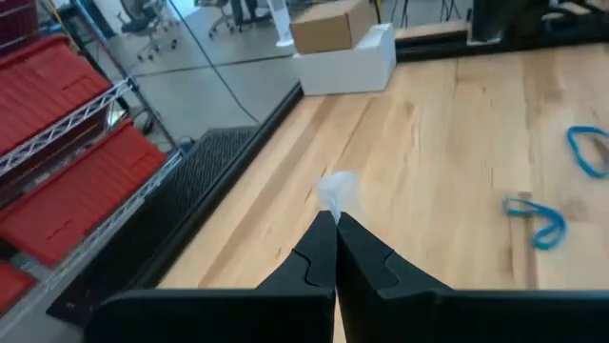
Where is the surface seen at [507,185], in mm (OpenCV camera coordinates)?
(207, 11, 316)

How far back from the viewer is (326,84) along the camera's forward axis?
1.832 ft

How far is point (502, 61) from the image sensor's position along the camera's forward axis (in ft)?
1.611

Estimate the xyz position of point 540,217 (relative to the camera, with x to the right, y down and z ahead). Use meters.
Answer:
(0.213, 0.039, 0.278)

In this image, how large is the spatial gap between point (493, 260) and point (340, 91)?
0.385 metres

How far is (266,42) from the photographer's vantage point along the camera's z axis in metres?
3.585

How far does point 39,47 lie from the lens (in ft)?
3.092

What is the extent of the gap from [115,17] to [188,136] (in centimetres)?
347.1

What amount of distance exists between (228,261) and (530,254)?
29.3cm

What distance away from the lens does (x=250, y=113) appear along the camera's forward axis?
239.3 centimetres

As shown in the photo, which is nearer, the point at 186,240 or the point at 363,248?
the point at 363,248

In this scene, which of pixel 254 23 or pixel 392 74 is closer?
pixel 392 74

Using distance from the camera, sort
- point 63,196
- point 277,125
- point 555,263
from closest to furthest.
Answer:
1. point 555,263
2. point 277,125
3. point 63,196

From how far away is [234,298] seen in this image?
35mm

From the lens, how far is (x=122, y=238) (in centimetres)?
68.1

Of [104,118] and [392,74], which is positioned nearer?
[392,74]

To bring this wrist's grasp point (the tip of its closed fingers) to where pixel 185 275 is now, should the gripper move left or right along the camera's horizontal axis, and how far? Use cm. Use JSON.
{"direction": "left", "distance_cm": 14.9}

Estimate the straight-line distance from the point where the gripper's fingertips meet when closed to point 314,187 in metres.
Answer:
0.290

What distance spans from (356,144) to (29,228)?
3.508 feet

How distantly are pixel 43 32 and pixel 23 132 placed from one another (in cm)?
40.4

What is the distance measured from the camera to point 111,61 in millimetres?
1036

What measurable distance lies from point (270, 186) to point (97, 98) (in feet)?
2.957

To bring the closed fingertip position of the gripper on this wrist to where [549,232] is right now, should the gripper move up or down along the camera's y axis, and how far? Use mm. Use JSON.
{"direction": "down", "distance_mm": 31}

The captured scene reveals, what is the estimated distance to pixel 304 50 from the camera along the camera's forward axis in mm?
532

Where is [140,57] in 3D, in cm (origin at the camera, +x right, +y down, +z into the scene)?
(-260.1, -182.2, 477.3)

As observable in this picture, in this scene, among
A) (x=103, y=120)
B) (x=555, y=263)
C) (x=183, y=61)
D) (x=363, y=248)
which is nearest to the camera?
(x=363, y=248)

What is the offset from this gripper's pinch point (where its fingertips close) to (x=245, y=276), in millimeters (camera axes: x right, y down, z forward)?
(-76, 89, 216)
